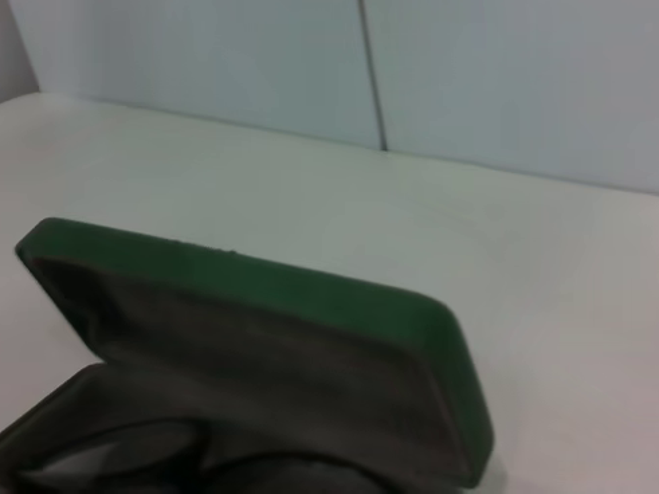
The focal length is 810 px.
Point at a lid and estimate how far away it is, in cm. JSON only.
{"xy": [357, 369], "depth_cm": 21.0}
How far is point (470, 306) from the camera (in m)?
0.313
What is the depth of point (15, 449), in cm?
27.0
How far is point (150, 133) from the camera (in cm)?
55.1
